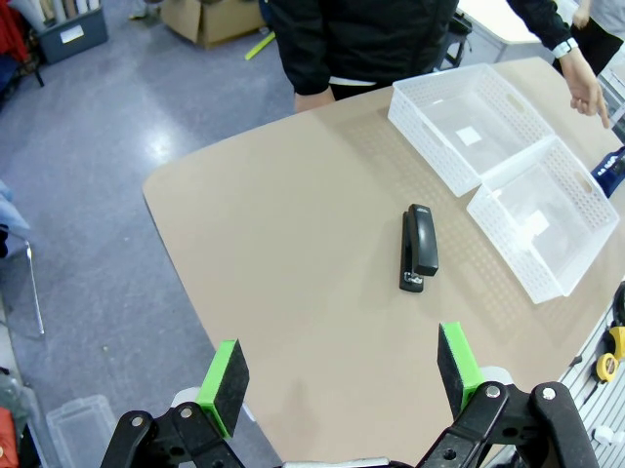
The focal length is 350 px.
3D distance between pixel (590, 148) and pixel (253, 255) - 87.2 centimetres
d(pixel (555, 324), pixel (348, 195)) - 39.6 centimetres
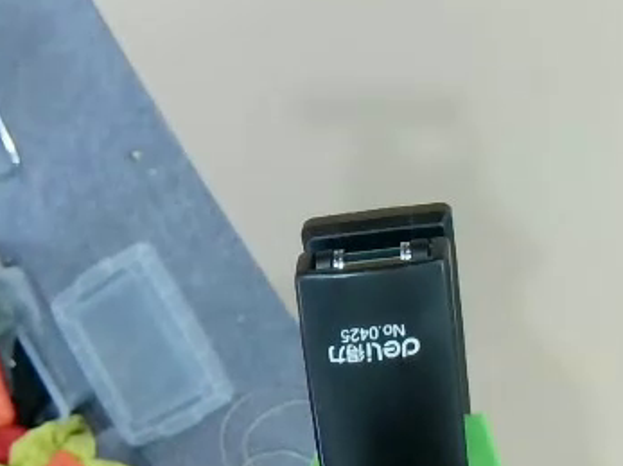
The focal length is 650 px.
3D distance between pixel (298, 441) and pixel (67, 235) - 68.7 centimetres
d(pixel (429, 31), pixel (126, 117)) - 111.8 centimetres
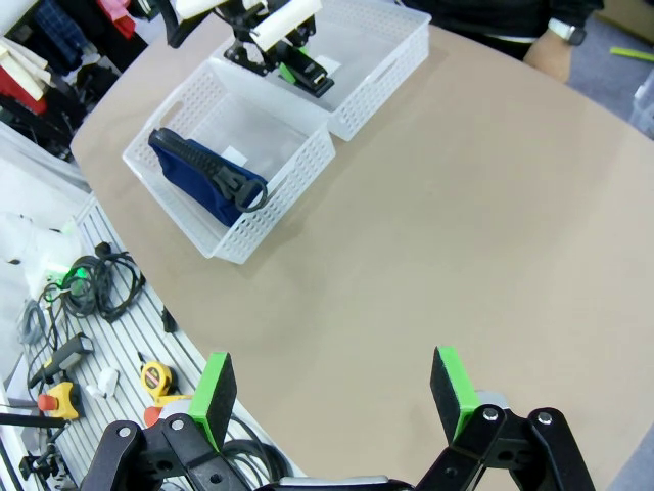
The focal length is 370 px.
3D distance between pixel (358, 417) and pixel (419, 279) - 16.4 centimetres
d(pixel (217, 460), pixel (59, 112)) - 237.6 centimetres
